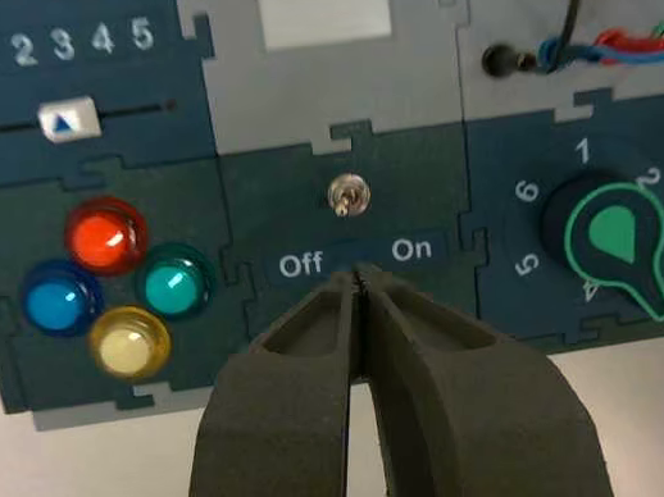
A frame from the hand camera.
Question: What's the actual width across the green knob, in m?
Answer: Approx. 0.050 meters

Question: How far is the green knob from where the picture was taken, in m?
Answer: Approx. 0.218 meters

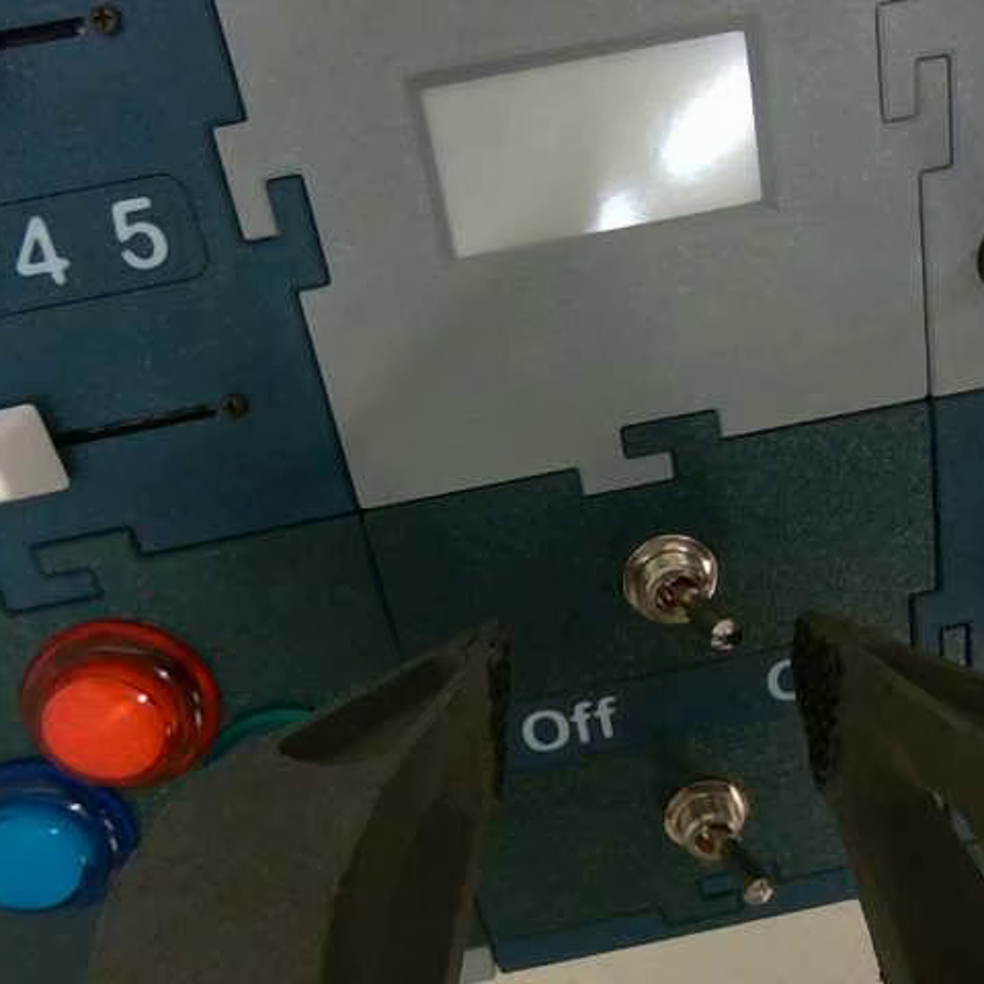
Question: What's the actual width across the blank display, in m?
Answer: Approx. 0.026 meters

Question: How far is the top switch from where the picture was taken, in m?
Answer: Approx. 0.157 meters

